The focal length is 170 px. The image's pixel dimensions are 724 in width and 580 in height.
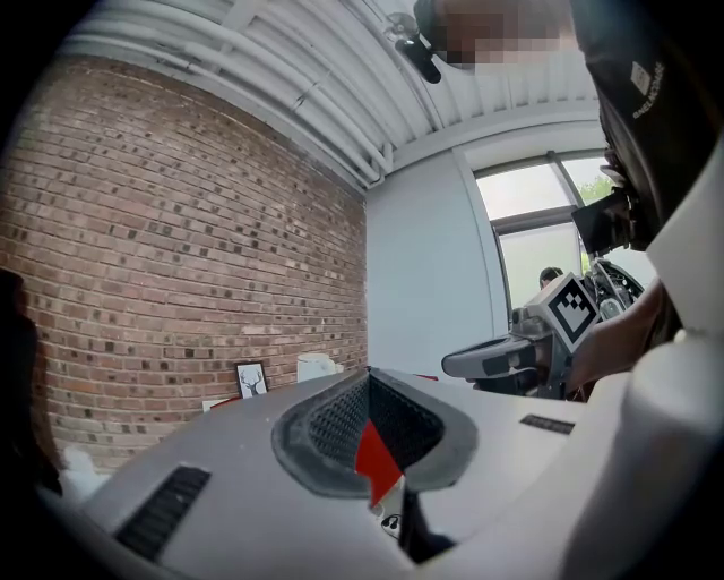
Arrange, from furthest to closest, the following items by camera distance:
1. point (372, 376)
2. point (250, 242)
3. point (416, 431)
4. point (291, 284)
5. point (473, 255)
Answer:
point (473, 255) > point (291, 284) > point (250, 242) > point (372, 376) > point (416, 431)

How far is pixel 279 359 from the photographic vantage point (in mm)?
880

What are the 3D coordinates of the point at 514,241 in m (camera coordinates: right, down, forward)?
(1.258, -0.379, 1.152)

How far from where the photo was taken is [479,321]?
1.028m

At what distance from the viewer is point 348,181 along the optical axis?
163.7 centimetres

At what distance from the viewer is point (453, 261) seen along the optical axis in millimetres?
1199

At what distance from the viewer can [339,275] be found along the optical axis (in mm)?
1369

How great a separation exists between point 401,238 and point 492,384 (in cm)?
145.9

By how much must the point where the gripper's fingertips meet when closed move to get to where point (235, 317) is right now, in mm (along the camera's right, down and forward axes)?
(-651, 102, 615)

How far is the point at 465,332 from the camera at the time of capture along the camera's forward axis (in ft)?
3.503

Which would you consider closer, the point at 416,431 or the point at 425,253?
the point at 416,431

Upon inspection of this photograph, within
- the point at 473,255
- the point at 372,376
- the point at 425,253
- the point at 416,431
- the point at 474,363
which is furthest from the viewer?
the point at 425,253

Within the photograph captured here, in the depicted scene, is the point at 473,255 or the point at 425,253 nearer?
the point at 473,255

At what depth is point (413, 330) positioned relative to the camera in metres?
1.303

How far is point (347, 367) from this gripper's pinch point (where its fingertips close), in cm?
134.0

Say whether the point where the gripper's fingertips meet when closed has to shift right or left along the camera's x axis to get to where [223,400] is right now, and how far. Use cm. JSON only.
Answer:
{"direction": "left", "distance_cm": 68.5}

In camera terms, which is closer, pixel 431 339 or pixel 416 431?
pixel 416 431

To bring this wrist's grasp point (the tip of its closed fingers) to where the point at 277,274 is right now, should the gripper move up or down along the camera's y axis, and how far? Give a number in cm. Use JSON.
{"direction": "up", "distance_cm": 12.4}

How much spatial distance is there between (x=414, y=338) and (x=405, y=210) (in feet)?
3.776

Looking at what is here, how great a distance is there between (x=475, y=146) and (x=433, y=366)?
1938mm

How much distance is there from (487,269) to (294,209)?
1.400 meters

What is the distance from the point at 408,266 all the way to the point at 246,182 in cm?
131.5

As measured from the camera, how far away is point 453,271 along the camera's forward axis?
118.8 centimetres

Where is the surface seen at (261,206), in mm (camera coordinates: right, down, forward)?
(-623, -482, 885)

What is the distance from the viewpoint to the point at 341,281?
1374 millimetres

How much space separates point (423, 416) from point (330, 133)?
1580 millimetres

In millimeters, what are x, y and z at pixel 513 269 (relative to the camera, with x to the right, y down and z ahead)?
(1207, -144, 1139)
